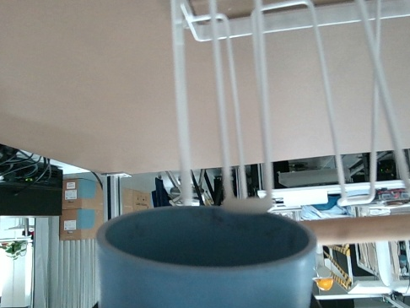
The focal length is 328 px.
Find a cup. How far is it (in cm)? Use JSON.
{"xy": [204, 294], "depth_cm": 8.2}
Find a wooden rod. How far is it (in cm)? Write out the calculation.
Location: (397, 226)
Opposite edges: (400, 214), (402, 239)
Span in the image = √((402 − 400)² + (239 − 214)²) = 25 px
Physical span ≈ 1.3 cm
Distance from the camera = focal length × physical span ÷ span in the image = 328 × 1.3 ÷ 25 = 17.1 cm
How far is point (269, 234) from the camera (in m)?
0.133
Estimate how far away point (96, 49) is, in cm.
29.8
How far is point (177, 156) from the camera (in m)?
0.733
